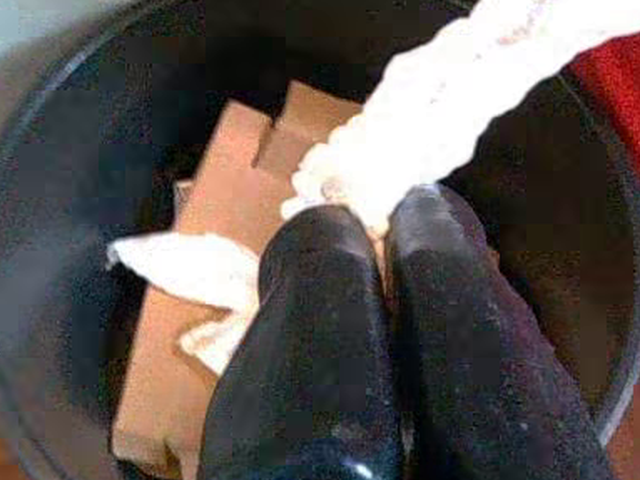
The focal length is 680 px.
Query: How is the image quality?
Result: Grainy and blurry, with overexposed white areas.
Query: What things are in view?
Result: Black bin, brown cardboard, crumpled white tissues, dark gripper fingers, something red at the edge.
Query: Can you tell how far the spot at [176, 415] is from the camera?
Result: 38.2 cm
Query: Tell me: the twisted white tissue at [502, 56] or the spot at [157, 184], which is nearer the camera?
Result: the twisted white tissue at [502, 56]
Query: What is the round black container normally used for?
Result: It is normally used for holding trash.
